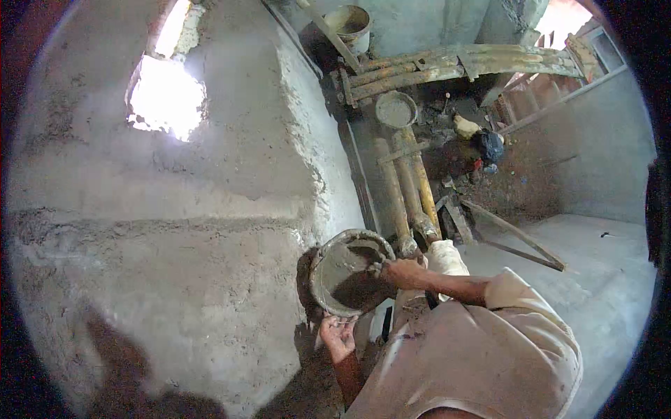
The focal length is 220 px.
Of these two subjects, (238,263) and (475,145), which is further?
(475,145)

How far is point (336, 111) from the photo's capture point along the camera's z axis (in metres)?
1.56

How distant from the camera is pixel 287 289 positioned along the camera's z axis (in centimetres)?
56.3

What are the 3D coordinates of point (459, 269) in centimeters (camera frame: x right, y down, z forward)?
(40.5, 18.3, 60.3)

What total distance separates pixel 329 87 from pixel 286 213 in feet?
4.22

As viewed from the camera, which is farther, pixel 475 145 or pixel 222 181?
pixel 475 145

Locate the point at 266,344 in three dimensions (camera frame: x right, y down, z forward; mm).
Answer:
(-157, 299, 405)

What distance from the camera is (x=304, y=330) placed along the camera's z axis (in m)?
0.57

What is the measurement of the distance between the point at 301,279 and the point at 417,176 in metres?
1.05

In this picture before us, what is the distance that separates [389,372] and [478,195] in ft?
9.29

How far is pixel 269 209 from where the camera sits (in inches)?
21.84

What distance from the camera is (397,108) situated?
3.990 feet

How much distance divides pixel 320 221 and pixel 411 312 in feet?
1.68

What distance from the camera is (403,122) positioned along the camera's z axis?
4.007 ft

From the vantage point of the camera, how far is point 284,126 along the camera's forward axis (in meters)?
0.76

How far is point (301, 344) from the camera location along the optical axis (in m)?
0.53

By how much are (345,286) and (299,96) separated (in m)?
0.92

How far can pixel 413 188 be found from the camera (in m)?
1.34

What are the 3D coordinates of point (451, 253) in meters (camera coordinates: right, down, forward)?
(0.441, 0.151, 0.727)

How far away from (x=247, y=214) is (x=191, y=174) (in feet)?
0.55
